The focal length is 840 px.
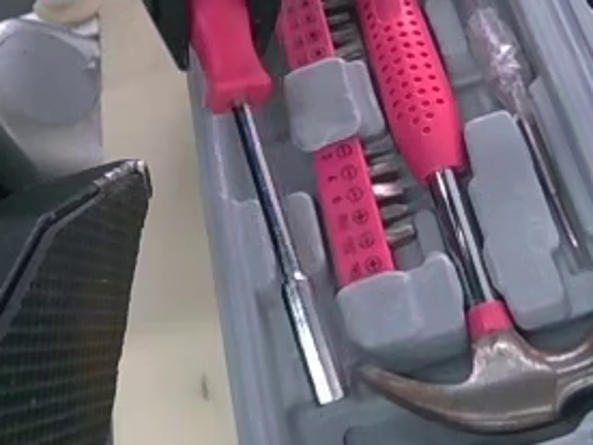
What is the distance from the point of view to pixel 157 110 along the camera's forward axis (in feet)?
1.06

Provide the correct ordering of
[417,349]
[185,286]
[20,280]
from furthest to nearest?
[185,286], [417,349], [20,280]

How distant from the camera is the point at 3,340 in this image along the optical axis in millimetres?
66

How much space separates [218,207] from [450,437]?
0.09m

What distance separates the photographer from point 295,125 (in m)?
0.27

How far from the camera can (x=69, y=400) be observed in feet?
0.26

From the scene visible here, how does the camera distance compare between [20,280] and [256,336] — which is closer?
[20,280]

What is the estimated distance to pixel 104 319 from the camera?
0.09 m

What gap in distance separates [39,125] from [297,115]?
0.20m

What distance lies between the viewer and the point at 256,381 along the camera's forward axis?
23.9 cm

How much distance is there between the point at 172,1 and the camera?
0.845 feet

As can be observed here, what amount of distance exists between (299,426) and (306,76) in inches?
4.19

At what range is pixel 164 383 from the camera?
276mm

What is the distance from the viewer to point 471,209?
9.57 inches

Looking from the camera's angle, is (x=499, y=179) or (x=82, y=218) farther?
(x=499, y=179)

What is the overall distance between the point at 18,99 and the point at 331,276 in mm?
236

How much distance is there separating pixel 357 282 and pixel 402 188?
1.28 inches

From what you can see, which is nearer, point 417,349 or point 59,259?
point 59,259

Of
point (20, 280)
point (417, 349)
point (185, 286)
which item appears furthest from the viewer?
point (185, 286)

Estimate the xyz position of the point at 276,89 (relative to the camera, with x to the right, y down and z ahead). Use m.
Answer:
(-0.007, -0.045, 0.283)

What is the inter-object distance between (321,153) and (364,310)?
0.05 meters

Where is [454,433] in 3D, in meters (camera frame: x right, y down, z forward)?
(0.043, 0.056, 0.234)

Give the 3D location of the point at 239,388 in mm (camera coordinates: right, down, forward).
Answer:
(-15, 44, 240)
